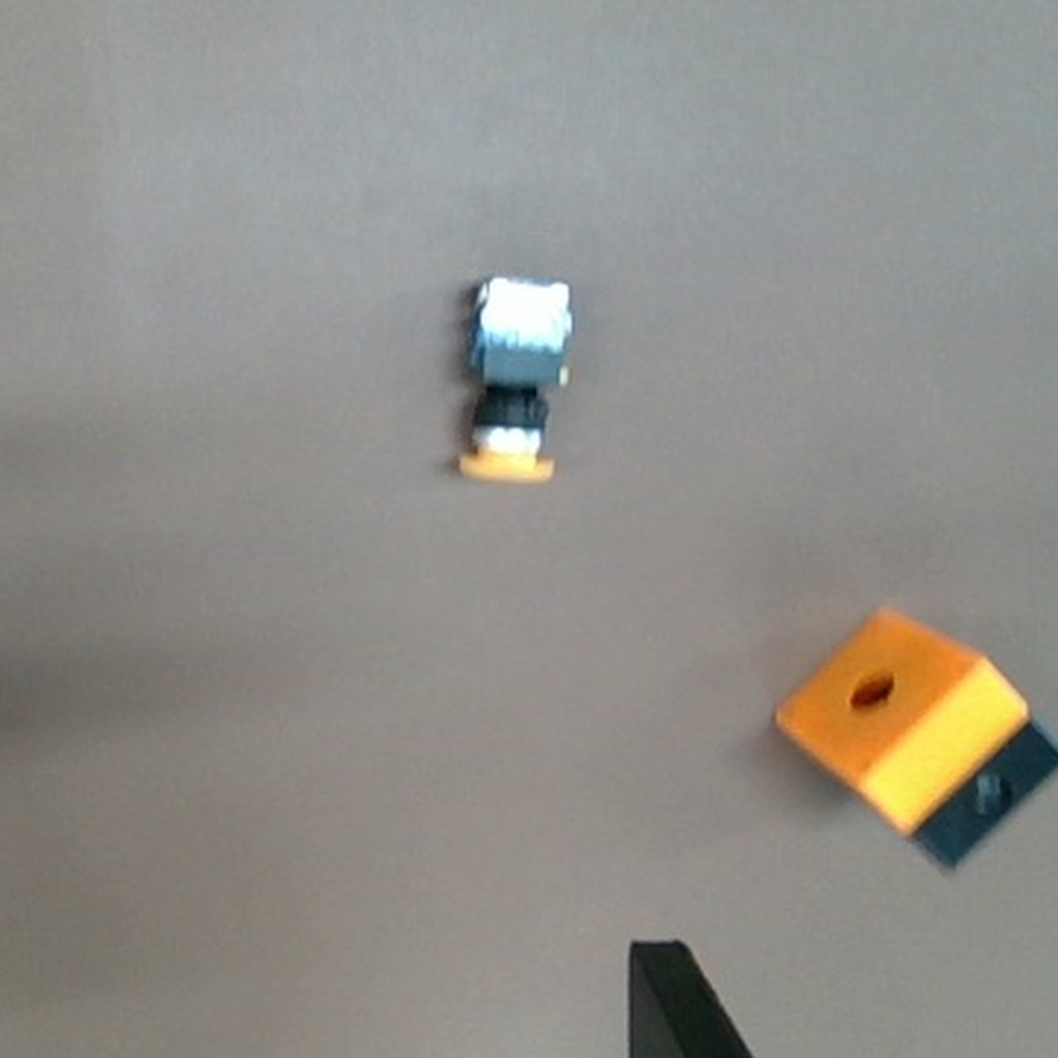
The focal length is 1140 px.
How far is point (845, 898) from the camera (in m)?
0.553
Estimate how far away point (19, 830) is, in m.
0.489
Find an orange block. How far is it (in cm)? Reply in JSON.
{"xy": [901, 713], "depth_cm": 46.5}
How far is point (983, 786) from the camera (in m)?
0.466
